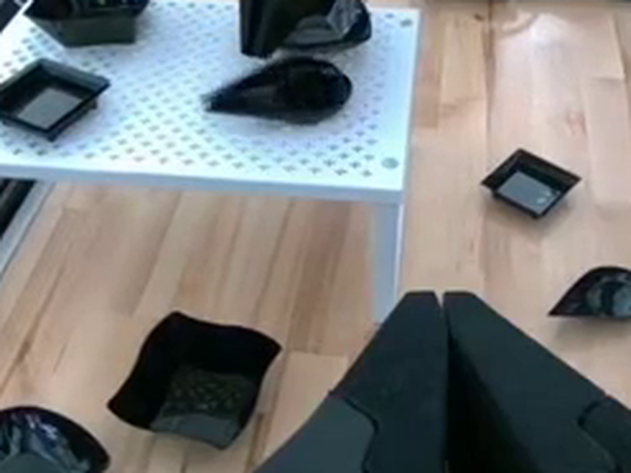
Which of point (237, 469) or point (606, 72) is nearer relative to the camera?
point (237, 469)

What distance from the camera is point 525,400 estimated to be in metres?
0.073

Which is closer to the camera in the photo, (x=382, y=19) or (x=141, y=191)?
(x=382, y=19)

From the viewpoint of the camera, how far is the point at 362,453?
0.065 meters

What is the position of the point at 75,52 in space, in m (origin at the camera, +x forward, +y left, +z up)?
(0.606, 0.174, 0.135)

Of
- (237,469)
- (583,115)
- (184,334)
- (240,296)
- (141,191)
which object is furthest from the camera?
(583,115)

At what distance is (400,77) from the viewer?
575mm

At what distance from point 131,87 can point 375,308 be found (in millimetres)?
233

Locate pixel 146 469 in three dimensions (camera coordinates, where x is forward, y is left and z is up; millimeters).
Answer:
(519, 102, -142)

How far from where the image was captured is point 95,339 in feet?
1.946

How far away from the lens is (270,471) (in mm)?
63

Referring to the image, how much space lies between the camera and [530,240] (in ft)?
2.127

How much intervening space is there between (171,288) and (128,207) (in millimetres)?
102

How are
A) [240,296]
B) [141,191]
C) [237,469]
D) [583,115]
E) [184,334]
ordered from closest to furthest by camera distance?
[237,469], [184,334], [240,296], [141,191], [583,115]

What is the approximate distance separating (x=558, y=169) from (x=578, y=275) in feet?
0.357

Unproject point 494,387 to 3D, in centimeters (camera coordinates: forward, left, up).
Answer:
(7.7, -1.7, -1.4)

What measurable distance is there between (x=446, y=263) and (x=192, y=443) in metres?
0.233

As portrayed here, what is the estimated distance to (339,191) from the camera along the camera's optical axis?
19.74 inches

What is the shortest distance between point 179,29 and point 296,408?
295mm

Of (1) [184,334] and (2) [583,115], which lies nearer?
(1) [184,334]

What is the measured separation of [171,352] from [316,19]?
0.824 ft

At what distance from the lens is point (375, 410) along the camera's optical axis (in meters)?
0.072

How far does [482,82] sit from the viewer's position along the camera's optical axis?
80.1 cm
